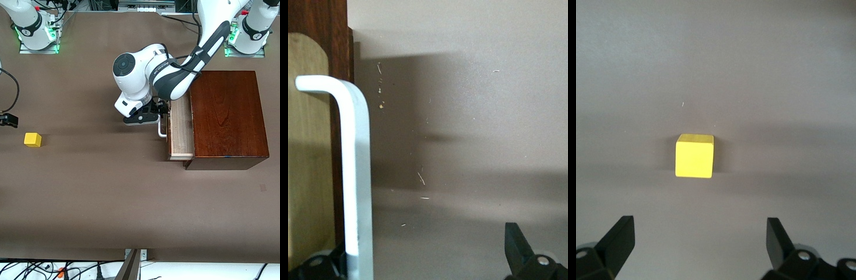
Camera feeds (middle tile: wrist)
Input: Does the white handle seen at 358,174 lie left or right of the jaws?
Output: Left.
